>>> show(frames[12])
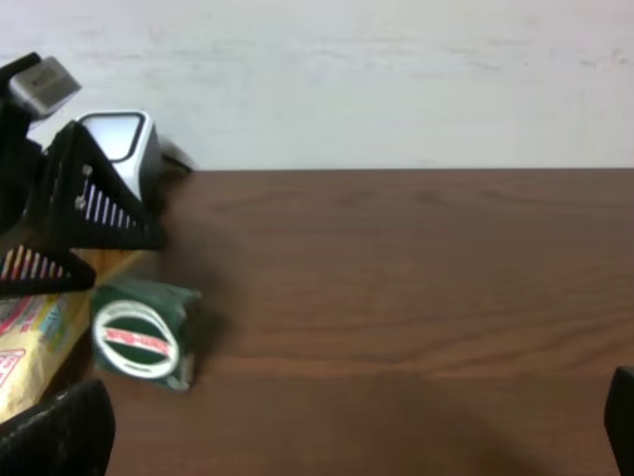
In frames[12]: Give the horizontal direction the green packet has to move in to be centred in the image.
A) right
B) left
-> A)
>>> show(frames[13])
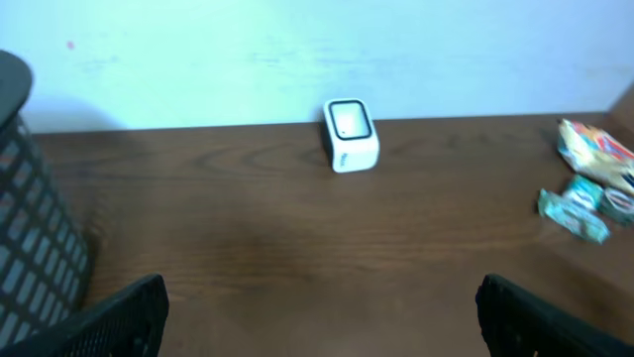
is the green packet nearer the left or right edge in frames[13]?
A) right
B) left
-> A)
